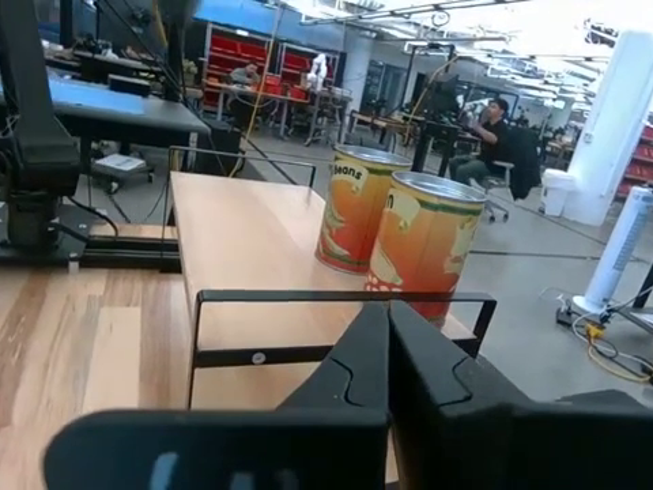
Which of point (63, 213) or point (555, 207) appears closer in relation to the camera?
point (63, 213)

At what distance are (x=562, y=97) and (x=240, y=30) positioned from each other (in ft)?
12.366

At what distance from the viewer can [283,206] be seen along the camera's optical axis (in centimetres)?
53.7

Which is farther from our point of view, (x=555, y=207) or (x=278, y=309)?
(x=555, y=207)

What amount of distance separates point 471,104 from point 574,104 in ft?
4.143

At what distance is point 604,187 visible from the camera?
4488 mm

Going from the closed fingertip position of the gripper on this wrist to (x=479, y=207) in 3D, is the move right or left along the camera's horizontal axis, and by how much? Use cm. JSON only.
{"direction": "right", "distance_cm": 8.7}

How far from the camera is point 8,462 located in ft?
1.057

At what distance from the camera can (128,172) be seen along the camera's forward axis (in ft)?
11.068

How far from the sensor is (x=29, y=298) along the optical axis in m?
0.513

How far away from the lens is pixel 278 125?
205.67 inches

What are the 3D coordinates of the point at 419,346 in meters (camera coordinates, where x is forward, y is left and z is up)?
(0.078, -0.017, -0.018)

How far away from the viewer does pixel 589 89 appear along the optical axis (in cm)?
493.8

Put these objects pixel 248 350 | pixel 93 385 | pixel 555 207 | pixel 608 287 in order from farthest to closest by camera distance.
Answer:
pixel 555 207
pixel 608 287
pixel 93 385
pixel 248 350

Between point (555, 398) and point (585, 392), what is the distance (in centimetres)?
21.4

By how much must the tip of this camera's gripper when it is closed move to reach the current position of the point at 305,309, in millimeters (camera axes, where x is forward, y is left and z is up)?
(204, 28, -27)

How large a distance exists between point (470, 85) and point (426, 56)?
2.046 feet

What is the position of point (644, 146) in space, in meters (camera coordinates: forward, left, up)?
(4.662, -3.451, 1.072)

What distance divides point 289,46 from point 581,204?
12.096 ft

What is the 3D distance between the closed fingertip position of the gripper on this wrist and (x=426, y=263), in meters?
0.191

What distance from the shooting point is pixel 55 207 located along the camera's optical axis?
590 mm

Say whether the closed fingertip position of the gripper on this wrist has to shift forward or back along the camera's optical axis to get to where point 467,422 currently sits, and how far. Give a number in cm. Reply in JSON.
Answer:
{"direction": "back", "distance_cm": 5.6}

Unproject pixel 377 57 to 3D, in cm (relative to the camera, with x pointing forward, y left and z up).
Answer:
(510.9, -59.7, 217.6)

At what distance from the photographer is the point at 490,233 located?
446.5cm

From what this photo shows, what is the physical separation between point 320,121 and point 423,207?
514.8 cm

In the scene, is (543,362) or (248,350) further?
(543,362)

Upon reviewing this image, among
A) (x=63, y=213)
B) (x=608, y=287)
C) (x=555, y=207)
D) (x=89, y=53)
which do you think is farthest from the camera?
(x=555, y=207)
